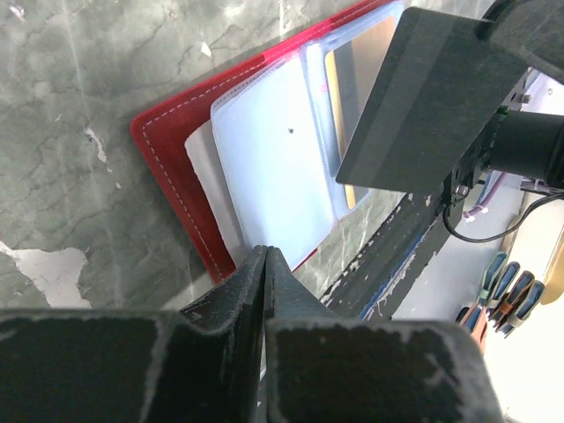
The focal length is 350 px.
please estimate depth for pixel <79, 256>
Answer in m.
Approximately 0.108m.
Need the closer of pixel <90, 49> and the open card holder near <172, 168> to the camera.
Pixel <90, 49>.
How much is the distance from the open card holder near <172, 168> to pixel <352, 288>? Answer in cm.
Approximately 17.7cm.
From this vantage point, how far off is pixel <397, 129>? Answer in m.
Approximately 0.150m.
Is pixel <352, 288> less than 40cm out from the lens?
Yes.
